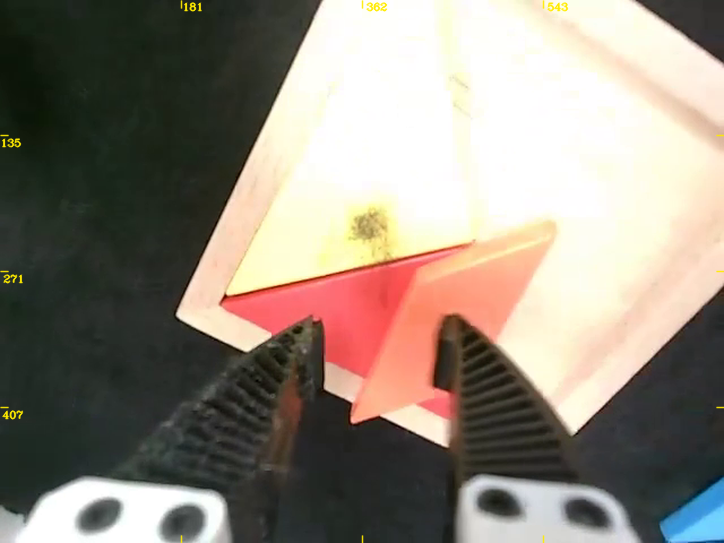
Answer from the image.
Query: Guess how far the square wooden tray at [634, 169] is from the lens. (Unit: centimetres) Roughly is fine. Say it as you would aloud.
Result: thirteen centimetres
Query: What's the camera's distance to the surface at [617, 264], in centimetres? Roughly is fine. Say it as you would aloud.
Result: fourteen centimetres
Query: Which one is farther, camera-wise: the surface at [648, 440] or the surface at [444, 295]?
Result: the surface at [648, 440]
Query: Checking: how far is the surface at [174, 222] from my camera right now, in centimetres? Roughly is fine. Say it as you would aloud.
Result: fourteen centimetres
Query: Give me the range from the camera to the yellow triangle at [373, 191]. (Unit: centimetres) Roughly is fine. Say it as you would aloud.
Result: thirteen centimetres
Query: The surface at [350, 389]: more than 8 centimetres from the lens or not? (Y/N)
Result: Y
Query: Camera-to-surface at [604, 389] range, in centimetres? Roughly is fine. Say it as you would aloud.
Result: sixteen centimetres
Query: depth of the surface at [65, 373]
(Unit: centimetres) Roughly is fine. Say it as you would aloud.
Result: seventeen centimetres
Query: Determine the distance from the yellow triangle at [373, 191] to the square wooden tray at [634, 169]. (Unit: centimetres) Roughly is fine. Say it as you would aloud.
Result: seven centimetres
